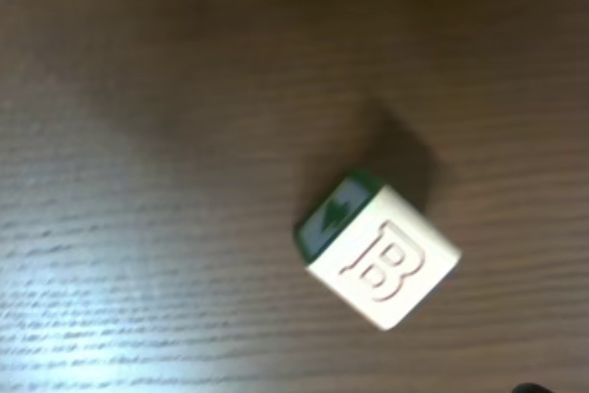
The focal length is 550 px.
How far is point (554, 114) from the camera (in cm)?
16.6
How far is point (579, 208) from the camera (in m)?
0.175
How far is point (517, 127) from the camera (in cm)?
16.6
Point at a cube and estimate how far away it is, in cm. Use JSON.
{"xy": [377, 255], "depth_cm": 14.2}
